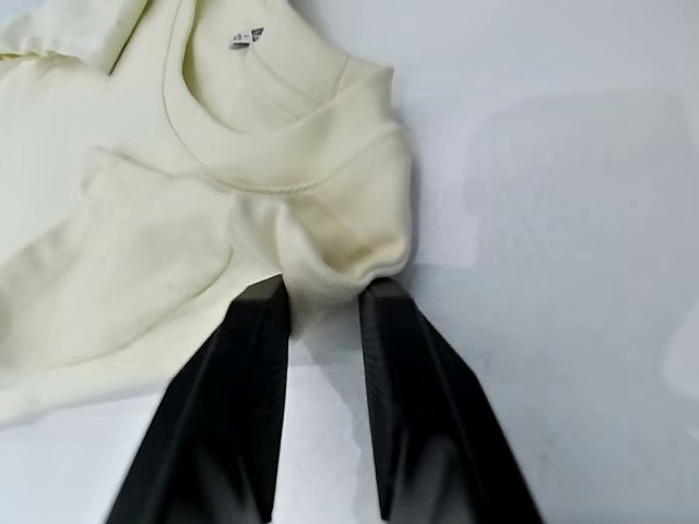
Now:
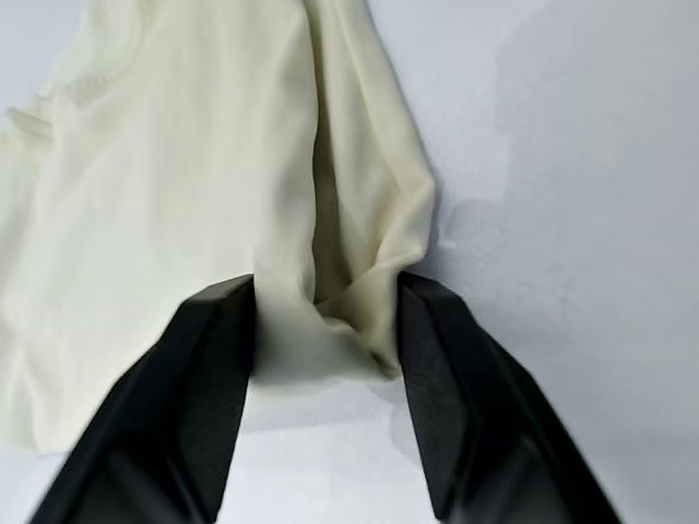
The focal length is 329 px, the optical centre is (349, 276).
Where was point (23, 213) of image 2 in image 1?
out of view
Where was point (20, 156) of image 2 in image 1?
out of view
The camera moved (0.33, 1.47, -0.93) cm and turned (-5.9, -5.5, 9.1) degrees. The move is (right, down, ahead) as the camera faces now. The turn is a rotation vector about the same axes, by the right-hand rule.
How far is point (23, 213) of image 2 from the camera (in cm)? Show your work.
Match in image 1: out of view, so can't triangulate
Estimated depth ≈ 21.5 cm
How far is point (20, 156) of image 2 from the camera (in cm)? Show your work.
Match in image 1: out of view, so can't triangulate
Estimated depth ≈ 21.6 cm
